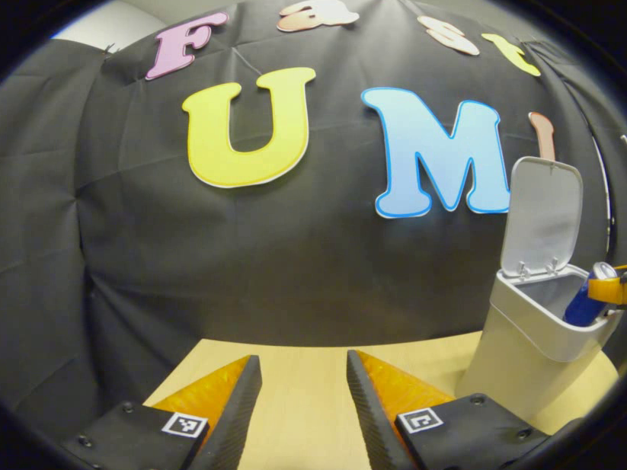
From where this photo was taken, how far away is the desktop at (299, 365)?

About 52.0 centimetres.

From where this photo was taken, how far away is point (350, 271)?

About 53.8 centimetres.

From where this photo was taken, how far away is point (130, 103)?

About 49.2 centimetres.

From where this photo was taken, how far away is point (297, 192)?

About 51.4 centimetres.

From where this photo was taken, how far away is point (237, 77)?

About 47.8 centimetres.

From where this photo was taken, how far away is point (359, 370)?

About 11.4 centimetres.

